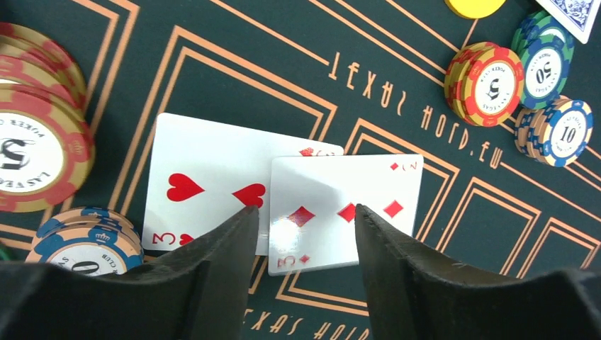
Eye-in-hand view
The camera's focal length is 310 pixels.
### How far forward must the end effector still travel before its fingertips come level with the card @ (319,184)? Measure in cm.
About 2.2 cm.

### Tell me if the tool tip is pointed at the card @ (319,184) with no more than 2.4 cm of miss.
Yes.

